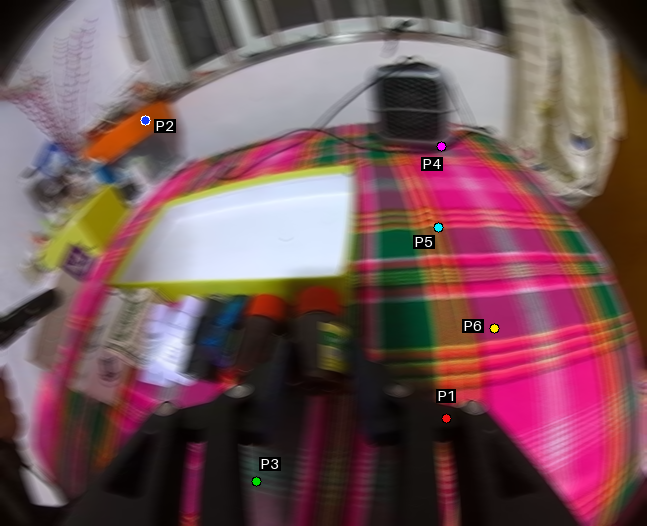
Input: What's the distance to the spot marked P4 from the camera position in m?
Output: 0.303
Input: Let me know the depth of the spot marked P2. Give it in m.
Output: 0.421
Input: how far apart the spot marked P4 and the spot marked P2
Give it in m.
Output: 0.674
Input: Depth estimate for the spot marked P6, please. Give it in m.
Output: 0.137
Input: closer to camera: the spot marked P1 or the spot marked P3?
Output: spot marked P1
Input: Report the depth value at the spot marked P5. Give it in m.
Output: 0.205
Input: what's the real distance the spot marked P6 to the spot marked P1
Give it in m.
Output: 0.105
